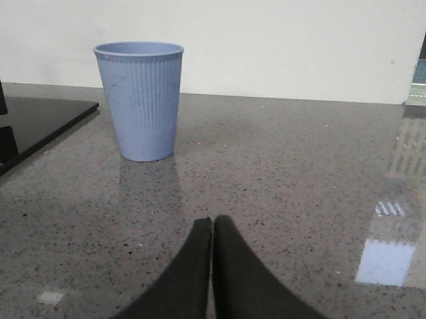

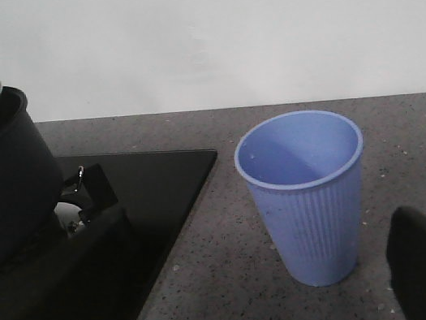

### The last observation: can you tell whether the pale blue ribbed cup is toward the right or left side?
right

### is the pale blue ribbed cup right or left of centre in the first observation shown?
left

